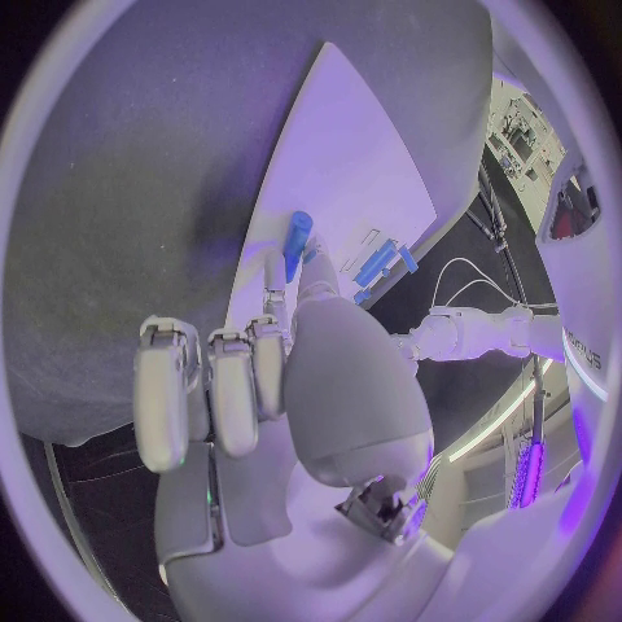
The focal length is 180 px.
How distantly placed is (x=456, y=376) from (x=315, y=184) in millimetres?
1164

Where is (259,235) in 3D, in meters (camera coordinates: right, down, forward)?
(-0.028, -0.038, 0.104)

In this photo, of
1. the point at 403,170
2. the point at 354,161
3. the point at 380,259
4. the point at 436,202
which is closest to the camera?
the point at 354,161

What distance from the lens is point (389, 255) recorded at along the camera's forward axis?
0.187 meters

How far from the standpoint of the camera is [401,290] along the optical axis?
2.535 ft

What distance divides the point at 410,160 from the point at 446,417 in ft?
4.091

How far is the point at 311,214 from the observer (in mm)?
115

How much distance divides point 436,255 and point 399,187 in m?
0.695

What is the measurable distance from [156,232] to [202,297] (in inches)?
2.51

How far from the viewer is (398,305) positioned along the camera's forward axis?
0.790 metres

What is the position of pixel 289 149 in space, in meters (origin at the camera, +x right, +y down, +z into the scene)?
(-0.007, -0.062, 0.070)

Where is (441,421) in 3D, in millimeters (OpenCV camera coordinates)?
(881, 576, 833)

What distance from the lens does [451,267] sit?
59.1cm

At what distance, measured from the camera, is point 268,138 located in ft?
0.206

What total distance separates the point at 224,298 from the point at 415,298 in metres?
0.836

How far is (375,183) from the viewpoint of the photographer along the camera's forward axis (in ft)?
0.398

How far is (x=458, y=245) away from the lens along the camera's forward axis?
1.821ft

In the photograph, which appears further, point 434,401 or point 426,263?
point 434,401

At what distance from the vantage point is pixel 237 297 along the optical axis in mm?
142

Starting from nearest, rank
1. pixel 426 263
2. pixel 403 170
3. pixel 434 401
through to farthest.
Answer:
1. pixel 403 170
2. pixel 426 263
3. pixel 434 401

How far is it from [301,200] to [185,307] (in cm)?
10.5

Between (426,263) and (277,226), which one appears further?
(426,263)

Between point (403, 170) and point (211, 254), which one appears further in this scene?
point (403, 170)
